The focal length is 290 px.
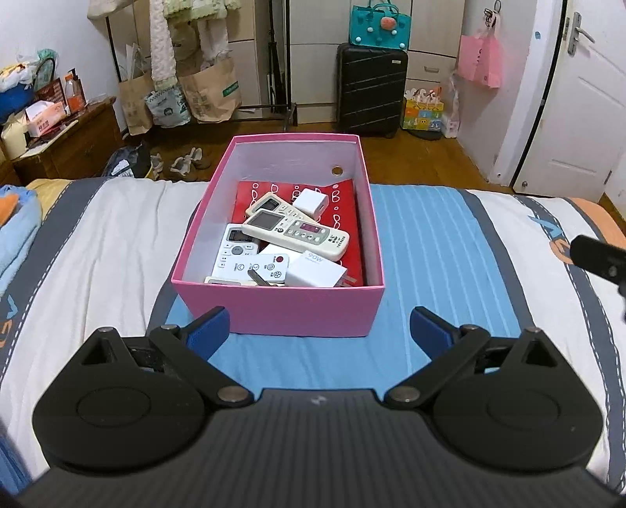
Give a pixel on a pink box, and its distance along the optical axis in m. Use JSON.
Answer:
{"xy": [273, 308], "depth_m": 0.280}

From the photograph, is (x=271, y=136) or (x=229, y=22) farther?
(x=229, y=22)

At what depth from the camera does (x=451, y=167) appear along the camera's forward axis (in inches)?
56.23

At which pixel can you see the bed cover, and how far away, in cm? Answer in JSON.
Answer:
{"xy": [429, 242], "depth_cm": 43.7}

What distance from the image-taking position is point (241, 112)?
1660 mm

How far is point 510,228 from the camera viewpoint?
45.3 cm

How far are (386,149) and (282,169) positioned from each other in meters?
1.164

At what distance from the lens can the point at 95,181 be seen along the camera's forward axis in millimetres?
576

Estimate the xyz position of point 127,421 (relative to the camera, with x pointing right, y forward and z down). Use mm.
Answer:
(-39, 43, 38)

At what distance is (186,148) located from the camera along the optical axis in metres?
1.506

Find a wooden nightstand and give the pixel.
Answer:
(66, 144)

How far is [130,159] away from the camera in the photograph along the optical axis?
34.41 inches

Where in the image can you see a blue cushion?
[16, 231]

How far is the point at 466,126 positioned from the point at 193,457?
1880 millimetres

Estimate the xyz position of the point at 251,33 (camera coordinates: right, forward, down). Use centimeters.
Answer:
(-37.0, 133.1, -117.9)

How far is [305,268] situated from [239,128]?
158.5 cm

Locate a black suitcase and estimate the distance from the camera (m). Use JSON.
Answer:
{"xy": [371, 93], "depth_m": 1.389}

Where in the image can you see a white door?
[578, 117]

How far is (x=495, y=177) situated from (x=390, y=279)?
51.60 inches

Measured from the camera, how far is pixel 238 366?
0.996 feet

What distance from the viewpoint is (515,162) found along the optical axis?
1.217 meters

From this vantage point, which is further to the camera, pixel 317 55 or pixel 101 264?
pixel 317 55

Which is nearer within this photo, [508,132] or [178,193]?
[178,193]
